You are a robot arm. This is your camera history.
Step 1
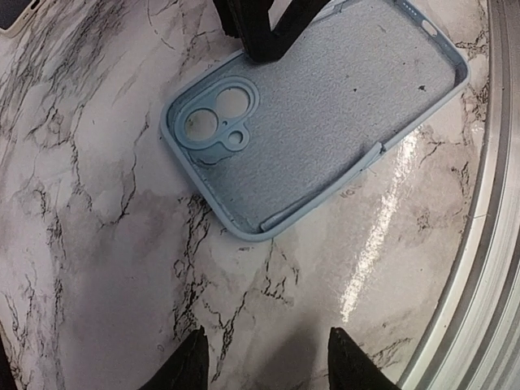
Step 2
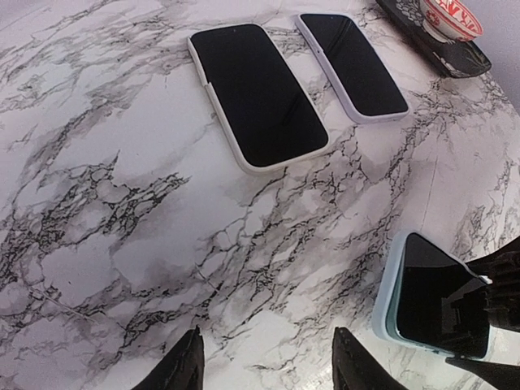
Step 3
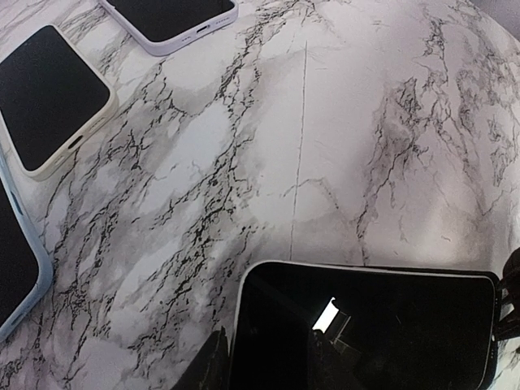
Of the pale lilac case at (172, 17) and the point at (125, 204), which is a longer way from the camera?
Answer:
The pale lilac case at (172, 17).
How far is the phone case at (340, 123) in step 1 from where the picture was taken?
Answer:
117 millimetres.
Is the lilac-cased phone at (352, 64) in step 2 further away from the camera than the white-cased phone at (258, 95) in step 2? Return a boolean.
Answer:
True
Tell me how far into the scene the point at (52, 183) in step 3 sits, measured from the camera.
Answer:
127 millimetres.
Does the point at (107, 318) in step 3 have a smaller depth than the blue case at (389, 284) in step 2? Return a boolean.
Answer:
True
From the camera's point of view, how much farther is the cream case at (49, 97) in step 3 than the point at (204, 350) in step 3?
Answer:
54 millimetres.
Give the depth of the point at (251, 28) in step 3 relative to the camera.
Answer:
174 millimetres.
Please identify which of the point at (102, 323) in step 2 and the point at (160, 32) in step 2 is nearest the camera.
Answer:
The point at (102, 323) in step 2.
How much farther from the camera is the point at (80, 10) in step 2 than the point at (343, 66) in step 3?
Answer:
47 millimetres.
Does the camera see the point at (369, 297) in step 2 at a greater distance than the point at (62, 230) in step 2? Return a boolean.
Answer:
True
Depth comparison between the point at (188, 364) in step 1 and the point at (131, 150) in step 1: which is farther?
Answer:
The point at (131, 150) in step 1.
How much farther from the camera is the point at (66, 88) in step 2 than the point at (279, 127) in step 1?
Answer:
67 millimetres.
